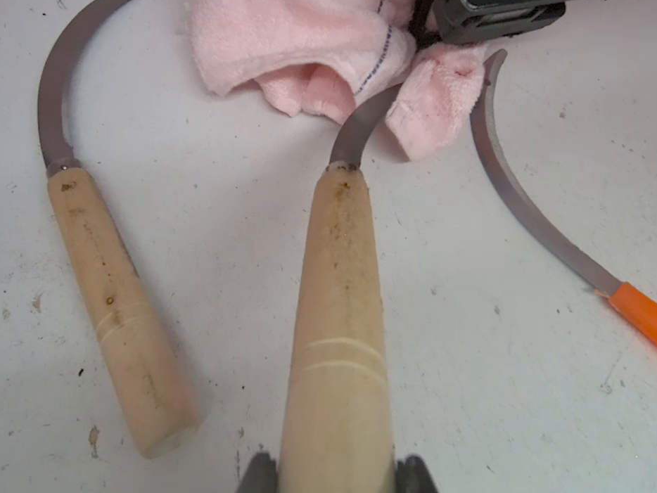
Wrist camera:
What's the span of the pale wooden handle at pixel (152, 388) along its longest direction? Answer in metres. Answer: It's 0.127 m long.
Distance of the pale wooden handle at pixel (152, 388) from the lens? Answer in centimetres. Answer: Looks like 17.3 cm.
